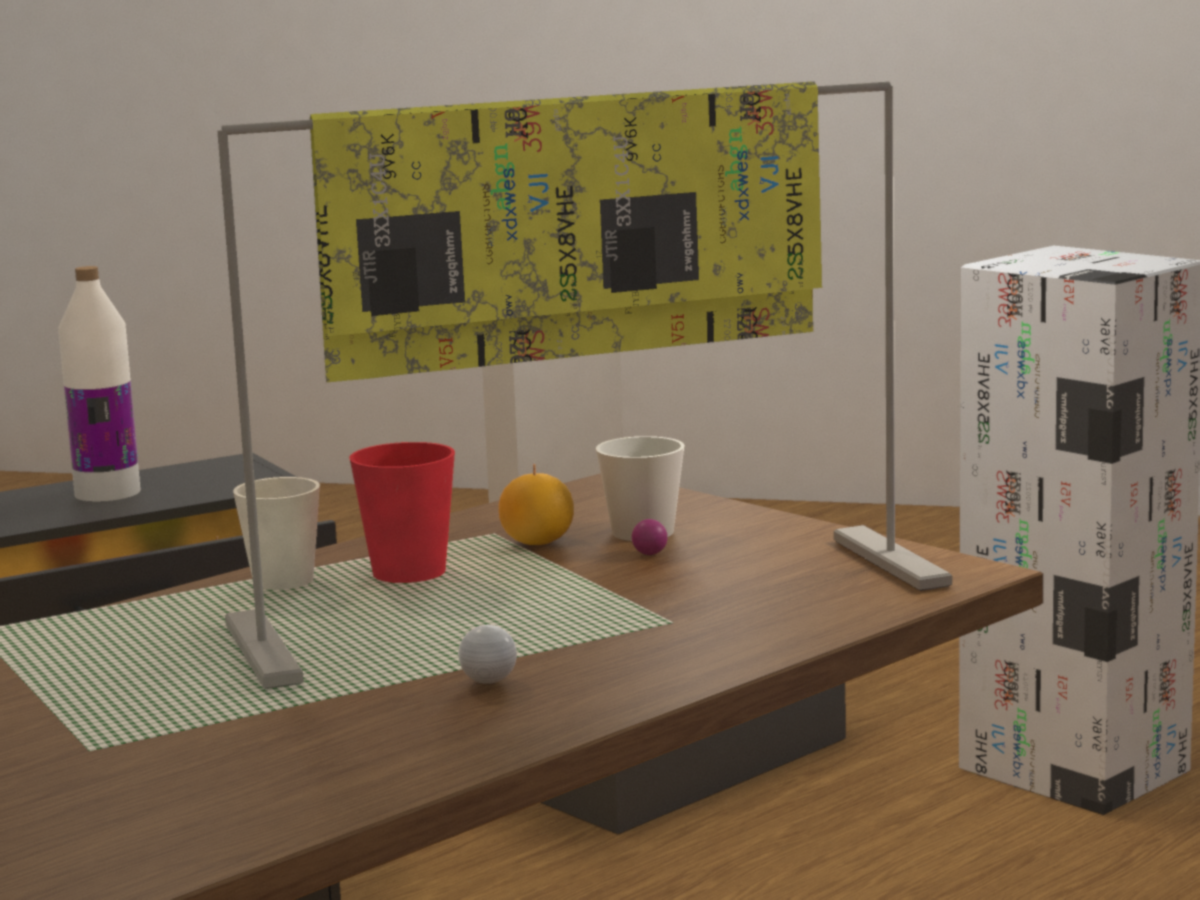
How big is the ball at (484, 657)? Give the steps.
Physical span ~ 4.1 cm
Endpoints: (467, 675), (507, 634)
Span in pixels = sqrt((507 - 467)**2 + (675 - 634)**2) = 57 px
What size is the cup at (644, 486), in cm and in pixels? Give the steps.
Physical span ~ 6.7 cm
Endpoints: (604, 491), (679, 483)
Span in pixels = sqrt((679 - 604)**2 + (491 - 483)**2) = 75 px
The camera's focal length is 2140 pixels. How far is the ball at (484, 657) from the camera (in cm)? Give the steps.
Distance from the camera = focal length * physical span / span in pixels = 2140 * 4.1 / 57 = 153.9 cm
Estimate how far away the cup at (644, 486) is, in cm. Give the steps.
Distance from the camera = focal length * physical span / span in pixels = 2140 * 6.7 / 75 = 191.2 cm
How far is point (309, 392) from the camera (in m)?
5.453
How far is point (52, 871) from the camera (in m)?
1.276
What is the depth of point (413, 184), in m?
1.598
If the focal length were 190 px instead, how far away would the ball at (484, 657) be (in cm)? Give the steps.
Distance from the camera = focal length * physical span / span in pixels = 190 * 4.1 / 57 = 13.7 cm
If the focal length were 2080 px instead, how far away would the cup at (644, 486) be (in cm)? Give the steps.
Distance from the camera = focal length * physical span / span in pixels = 2080 * 6.7 / 75 = 185.8 cm
